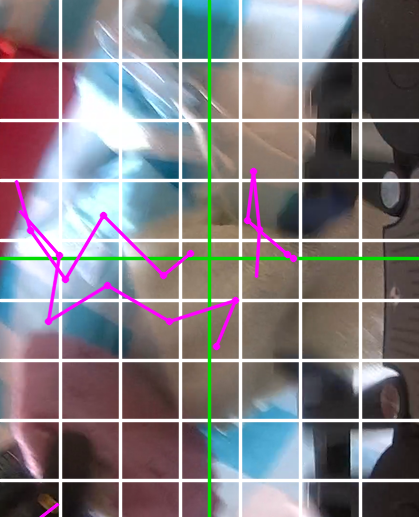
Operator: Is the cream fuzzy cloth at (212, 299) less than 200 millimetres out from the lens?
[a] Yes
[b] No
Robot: [a] Yes
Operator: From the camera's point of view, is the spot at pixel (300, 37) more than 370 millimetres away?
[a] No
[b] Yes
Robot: [a] No
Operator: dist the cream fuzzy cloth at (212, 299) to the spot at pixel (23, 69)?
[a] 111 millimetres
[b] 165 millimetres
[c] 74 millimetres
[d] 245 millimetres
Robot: [b] 165 millimetres
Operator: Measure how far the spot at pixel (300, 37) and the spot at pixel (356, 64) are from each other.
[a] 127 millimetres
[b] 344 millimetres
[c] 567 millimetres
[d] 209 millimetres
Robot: [a] 127 millimetres
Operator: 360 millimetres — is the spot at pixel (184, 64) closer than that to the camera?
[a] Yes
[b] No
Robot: [a] Yes
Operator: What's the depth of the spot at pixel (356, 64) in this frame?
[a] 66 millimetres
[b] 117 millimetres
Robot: [a] 66 millimetres
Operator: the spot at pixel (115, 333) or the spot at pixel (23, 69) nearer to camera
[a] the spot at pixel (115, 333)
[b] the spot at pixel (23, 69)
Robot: [b] the spot at pixel (23, 69)
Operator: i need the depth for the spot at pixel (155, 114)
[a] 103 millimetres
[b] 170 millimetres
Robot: [b] 170 millimetres
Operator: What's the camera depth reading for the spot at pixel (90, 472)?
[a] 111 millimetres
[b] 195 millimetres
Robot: [a] 111 millimetres
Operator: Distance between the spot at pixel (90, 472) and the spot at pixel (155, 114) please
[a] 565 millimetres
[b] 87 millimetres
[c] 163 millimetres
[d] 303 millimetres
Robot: [c] 163 millimetres
